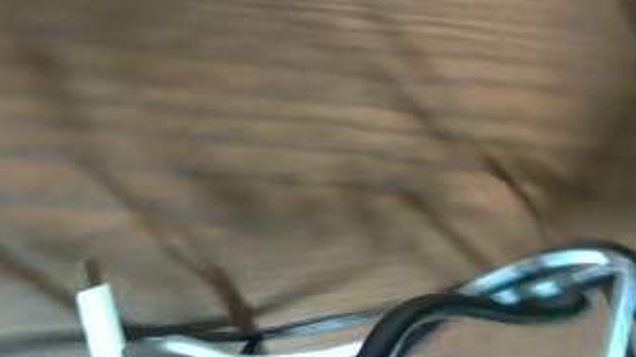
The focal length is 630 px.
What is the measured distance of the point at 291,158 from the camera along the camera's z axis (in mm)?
262

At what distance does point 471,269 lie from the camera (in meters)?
0.29

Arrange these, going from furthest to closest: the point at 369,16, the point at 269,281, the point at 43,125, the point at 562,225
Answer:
the point at 562,225 → the point at 369,16 → the point at 269,281 → the point at 43,125

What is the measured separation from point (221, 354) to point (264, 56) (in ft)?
0.40

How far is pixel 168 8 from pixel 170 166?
62mm

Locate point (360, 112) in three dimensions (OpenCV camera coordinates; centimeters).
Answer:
(1.9, -2.9, 27.4)

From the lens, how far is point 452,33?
292mm

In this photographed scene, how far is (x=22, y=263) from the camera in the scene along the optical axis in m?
0.23

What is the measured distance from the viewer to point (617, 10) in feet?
1.07

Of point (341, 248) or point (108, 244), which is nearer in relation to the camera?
point (108, 244)

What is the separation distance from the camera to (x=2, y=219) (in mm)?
226

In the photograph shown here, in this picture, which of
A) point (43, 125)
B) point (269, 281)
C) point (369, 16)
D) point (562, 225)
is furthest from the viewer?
point (562, 225)

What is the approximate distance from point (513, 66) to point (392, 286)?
124 mm

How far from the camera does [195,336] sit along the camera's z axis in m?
0.24

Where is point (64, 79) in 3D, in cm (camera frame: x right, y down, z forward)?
(-9.3, -3.6, 23.5)

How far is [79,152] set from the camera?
0.773ft

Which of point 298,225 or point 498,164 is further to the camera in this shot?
point 498,164

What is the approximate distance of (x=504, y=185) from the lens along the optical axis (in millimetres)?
297

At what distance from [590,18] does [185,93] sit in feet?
0.70

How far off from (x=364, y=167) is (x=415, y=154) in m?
0.03

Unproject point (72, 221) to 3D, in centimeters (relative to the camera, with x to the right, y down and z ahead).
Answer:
(-9.0, 1.6, 23.3)

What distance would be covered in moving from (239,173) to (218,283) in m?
0.04

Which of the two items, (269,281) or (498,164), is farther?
(498,164)
